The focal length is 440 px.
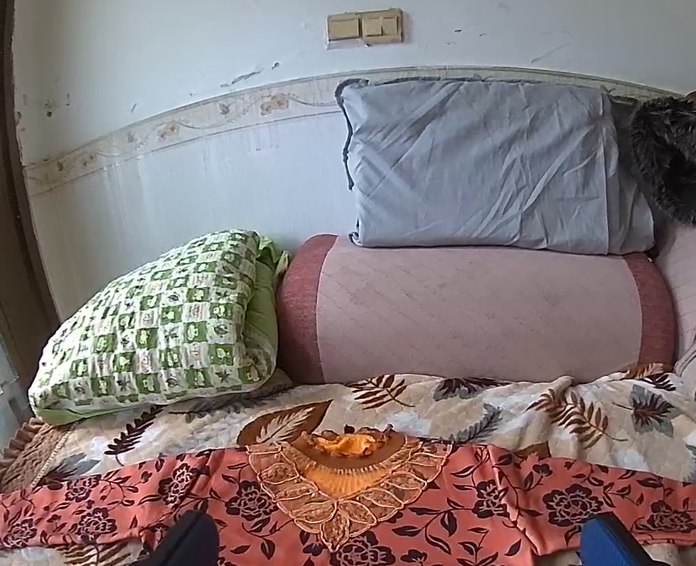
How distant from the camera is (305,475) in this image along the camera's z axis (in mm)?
552

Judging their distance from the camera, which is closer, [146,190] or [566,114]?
[566,114]

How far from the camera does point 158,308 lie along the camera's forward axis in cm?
74.7

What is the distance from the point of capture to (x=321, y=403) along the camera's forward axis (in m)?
0.72

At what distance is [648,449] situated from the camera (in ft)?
1.63

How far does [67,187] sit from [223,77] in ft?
1.96

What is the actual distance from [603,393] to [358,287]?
493 mm

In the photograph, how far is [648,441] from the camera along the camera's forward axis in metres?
0.51

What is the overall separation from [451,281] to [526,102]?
0.42 metres

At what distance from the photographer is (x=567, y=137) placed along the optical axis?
785mm

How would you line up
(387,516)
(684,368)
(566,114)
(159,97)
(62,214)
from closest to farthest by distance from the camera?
(387,516) < (684,368) < (566,114) < (159,97) < (62,214)

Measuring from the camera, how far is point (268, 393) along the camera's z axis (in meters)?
0.77

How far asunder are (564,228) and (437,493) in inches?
23.14

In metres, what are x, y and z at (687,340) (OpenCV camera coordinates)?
(0.683, 0.077, 0.687)

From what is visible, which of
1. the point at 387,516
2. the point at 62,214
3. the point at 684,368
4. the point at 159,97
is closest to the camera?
the point at 387,516

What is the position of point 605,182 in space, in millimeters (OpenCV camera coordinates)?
(514, -236, 776)

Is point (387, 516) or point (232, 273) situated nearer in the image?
point (387, 516)

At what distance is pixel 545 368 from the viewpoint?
0.74 m

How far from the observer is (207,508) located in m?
0.50

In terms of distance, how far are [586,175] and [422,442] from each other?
62.8 cm

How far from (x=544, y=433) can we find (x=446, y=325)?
269 millimetres

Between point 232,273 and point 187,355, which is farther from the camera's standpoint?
point 232,273

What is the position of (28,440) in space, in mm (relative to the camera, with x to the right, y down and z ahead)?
(-662, 264, 669)
